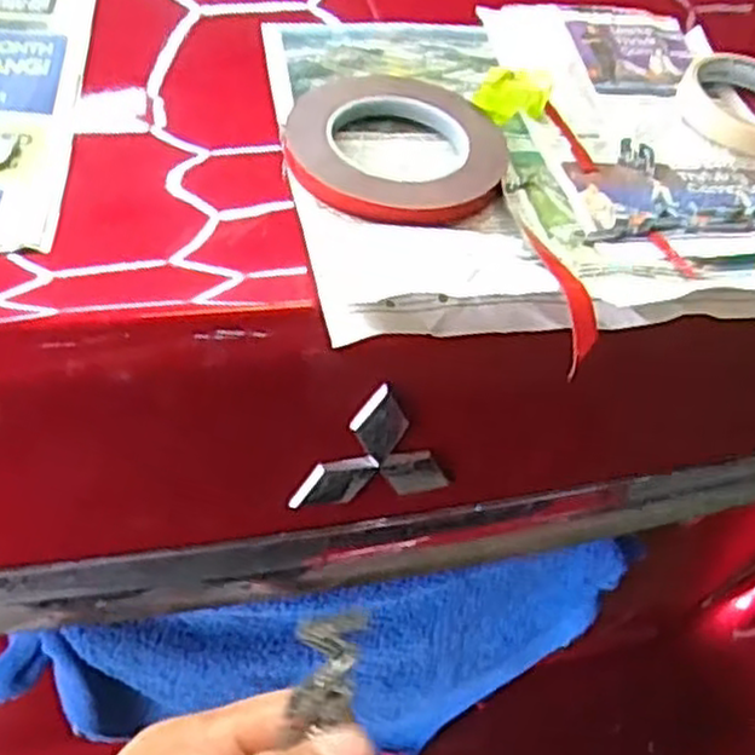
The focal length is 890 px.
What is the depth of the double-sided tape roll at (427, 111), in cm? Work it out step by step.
Opposite edges: (281, 134), (509, 167)
Physical span ≈ 13.2 cm
Apparent span = √((509 - 281)² + (167 - 134)²) = 230 px
Depth = focal length · physical span / apparent span = 890 · 13.2 / 230 = 51.1 cm
